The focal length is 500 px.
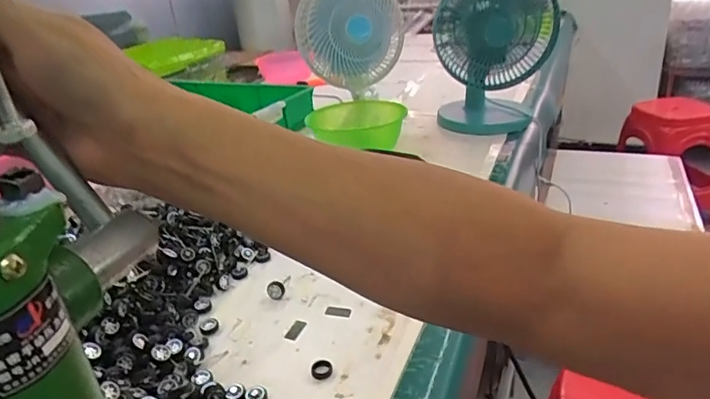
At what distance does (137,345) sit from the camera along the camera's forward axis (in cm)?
48.6

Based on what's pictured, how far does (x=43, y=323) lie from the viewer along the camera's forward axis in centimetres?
17.0

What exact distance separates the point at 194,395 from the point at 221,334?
9.7 cm

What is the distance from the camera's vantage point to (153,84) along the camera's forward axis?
9.39 inches

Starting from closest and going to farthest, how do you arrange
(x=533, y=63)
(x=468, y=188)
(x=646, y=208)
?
1. (x=468, y=188)
2. (x=533, y=63)
3. (x=646, y=208)

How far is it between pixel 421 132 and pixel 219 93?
50.8 centimetres

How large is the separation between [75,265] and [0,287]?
0.207 ft

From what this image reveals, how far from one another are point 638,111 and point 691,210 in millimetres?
1186

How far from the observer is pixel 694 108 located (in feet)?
7.606

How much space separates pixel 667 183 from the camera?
1453mm

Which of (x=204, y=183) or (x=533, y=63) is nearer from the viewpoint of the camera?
(x=204, y=183)

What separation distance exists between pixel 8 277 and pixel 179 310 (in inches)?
16.47

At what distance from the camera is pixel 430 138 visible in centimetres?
105.5

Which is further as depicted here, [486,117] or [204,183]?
[486,117]

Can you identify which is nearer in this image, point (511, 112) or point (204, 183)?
point (204, 183)

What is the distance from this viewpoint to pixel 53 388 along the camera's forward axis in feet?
0.595

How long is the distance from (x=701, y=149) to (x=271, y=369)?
2.368 m

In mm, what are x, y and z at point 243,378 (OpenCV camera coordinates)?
(-104, 167, 468)

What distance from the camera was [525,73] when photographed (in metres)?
1.040

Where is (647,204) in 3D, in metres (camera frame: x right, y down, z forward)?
(0.803, 0.015, 1.378)

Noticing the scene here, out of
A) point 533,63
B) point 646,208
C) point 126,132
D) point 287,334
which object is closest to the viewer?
point 126,132

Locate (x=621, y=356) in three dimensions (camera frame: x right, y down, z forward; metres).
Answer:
(0.130, 0.076, 0.245)

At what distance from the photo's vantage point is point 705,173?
7.269 feet
